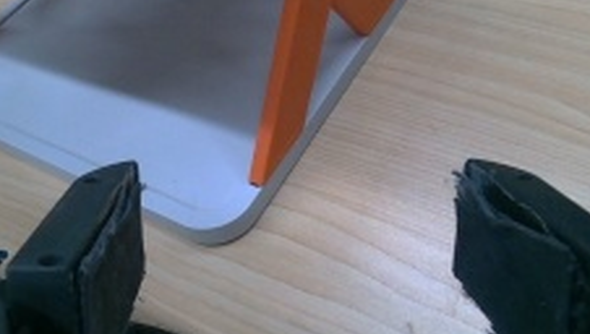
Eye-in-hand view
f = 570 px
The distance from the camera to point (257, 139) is 241 mm.
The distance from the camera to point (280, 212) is 254 mm.
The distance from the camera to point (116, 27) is 339 mm.
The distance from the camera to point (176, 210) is 248 mm.
